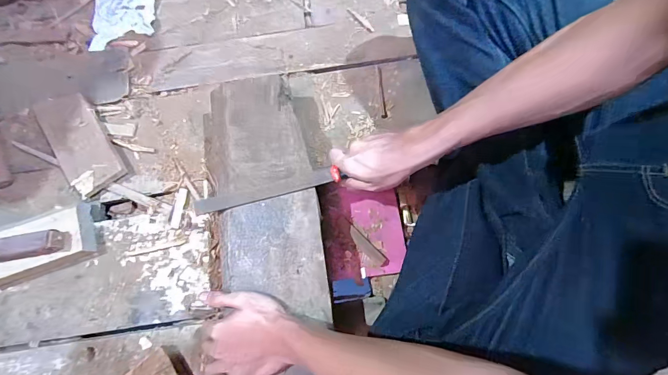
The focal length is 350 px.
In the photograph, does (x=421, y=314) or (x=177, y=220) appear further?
(x=177, y=220)

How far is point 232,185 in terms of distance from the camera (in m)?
0.500

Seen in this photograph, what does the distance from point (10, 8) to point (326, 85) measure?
25.97 inches

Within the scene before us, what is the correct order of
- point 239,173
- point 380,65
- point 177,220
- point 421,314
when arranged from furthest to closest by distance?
point 380,65
point 177,220
point 239,173
point 421,314

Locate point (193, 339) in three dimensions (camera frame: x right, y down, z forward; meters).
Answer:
(-0.214, 0.232, 0.530)

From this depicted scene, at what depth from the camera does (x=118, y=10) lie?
0.676m

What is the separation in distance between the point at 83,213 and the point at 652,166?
0.767 metres

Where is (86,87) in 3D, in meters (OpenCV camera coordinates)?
(-0.457, -0.185, 0.645)

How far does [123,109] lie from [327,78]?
0.371 m

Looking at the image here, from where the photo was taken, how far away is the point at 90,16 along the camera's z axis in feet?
2.248

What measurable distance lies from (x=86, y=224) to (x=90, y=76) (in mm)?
289

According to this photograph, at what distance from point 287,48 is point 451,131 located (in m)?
0.395

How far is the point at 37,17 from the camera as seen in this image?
0.691 m

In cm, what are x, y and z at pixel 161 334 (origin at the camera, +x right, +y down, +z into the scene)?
(-26.6, 22.6, 53.6)

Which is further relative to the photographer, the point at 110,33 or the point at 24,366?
the point at 110,33

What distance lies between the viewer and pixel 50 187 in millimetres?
607

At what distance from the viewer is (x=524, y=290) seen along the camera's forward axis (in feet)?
1.235

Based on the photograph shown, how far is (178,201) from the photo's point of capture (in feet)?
1.904

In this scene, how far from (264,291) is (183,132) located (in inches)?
13.02

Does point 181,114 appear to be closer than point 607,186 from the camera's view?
No

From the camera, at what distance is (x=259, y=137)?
20.32 inches

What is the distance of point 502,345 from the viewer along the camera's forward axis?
1.125ft

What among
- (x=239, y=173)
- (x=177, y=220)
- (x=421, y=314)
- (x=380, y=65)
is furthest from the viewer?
(x=380, y=65)
